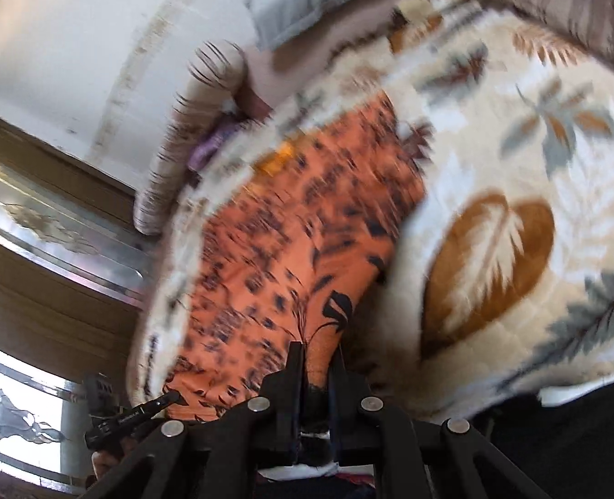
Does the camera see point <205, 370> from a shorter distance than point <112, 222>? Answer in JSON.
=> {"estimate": true}
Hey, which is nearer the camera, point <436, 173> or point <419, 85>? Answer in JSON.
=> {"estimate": "point <436, 173>"}
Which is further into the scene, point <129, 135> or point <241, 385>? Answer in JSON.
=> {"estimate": "point <129, 135>"}
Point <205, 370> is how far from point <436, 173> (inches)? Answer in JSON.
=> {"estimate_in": 16.8}
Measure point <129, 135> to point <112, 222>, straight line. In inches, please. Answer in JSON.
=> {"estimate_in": 17.6}
